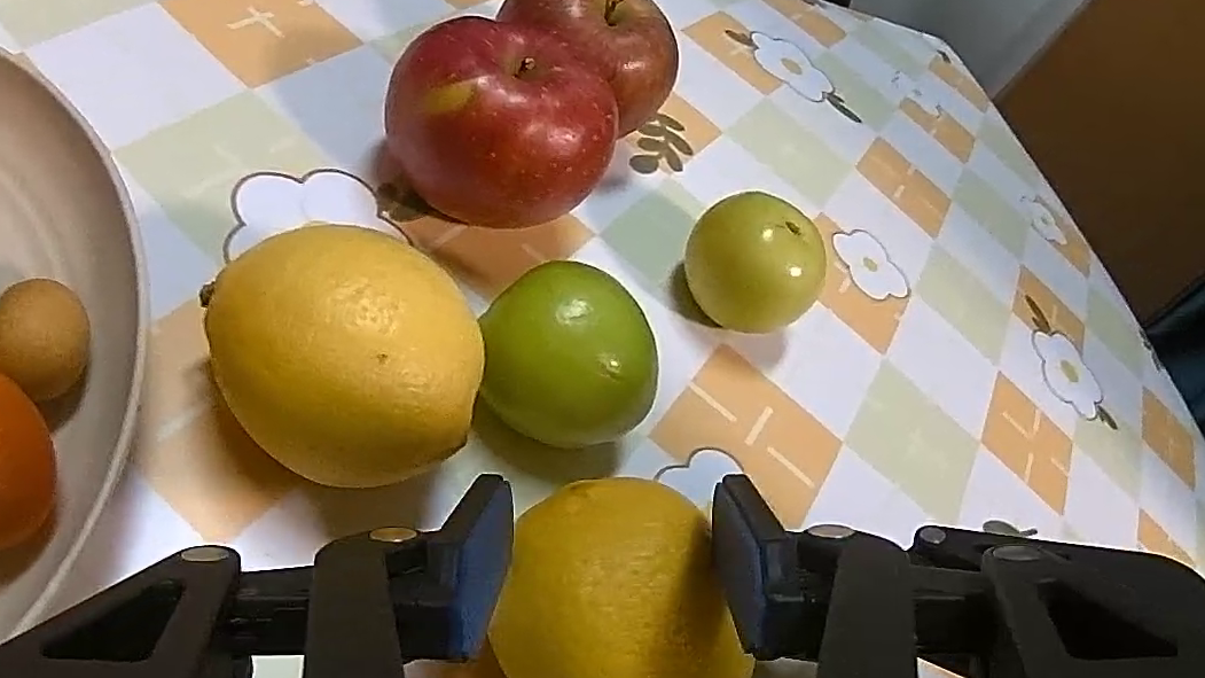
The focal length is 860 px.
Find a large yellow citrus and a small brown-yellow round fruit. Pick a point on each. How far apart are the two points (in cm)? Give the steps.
Large yellow citrus: pixel (347, 355), depth ≈ 15.8 cm
Small brown-yellow round fruit: pixel (36, 334), depth ≈ 14.7 cm
Gap in the image plane ≈ 6.7 cm
Depth gap = 15.8 - 14.7 = 1.1 cm
Total distance = √(gap in the image plane² + depth gap²) = √(6.7² + 1.1²) = 6.8 cm
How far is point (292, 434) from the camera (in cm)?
16.1
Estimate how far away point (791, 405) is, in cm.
28.4
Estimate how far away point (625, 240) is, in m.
0.295
